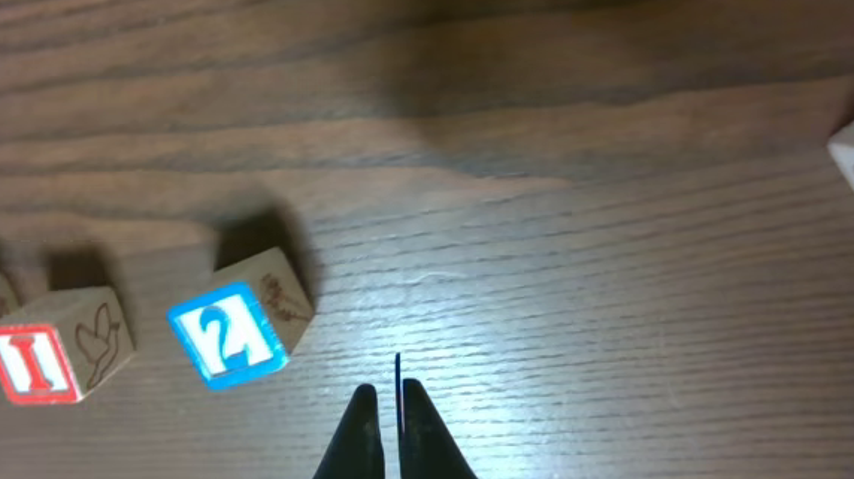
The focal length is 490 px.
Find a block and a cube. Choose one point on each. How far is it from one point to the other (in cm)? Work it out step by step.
Block: at (239, 326), depth: about 14.0 cm
Cube: at (60, 346), depth: about 15.6 cm
Gap in the image plane: about 6.3 cm
Depth gap = 15.6 - 14.0 = 1.6 cm
Total distance = sqrt(gap in the image plane^2 + depth gap^2) = sqrt(6.3^2 + 1.6^2) = 6.5 cm
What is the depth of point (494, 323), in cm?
16.0
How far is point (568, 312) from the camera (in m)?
0.154
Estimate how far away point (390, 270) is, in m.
0.160
